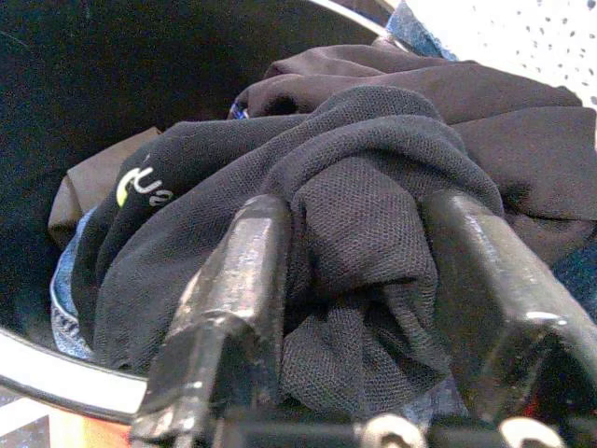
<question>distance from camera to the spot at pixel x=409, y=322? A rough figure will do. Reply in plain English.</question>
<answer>Estimated at 8 cm.</answer>
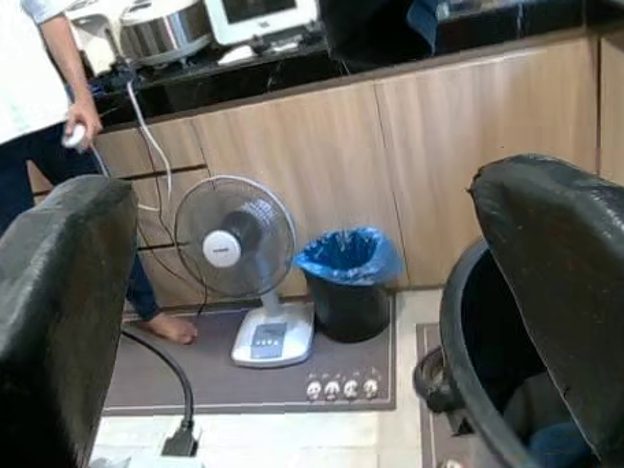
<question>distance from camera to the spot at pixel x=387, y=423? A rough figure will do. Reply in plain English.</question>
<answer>Estimated at 123 cm.</answer>
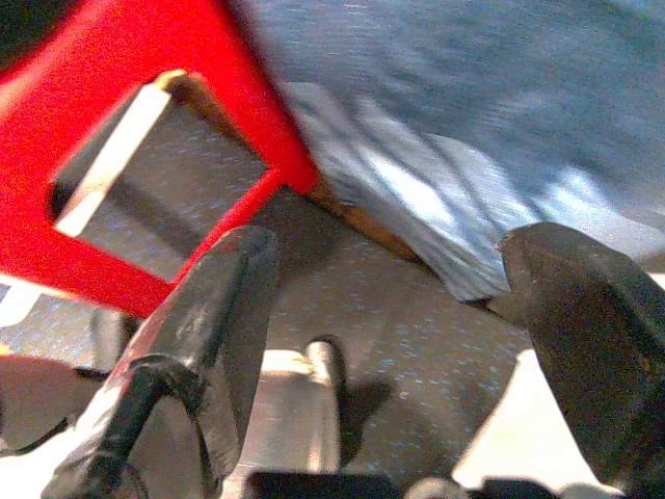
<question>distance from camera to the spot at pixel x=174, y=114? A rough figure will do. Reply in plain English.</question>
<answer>Estimated at 64 cm.</answer>
